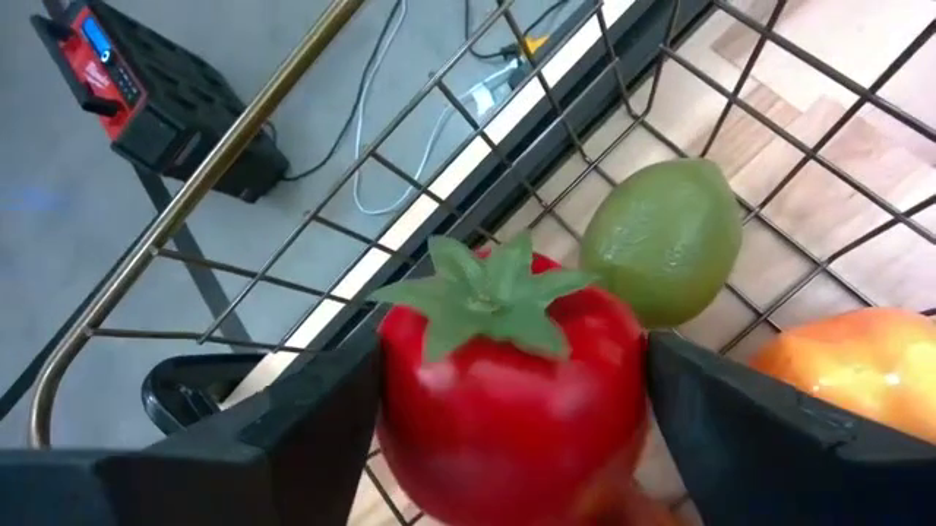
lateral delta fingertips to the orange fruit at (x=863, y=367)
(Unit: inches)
3.3 to the right
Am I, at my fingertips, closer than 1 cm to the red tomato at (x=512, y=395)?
no
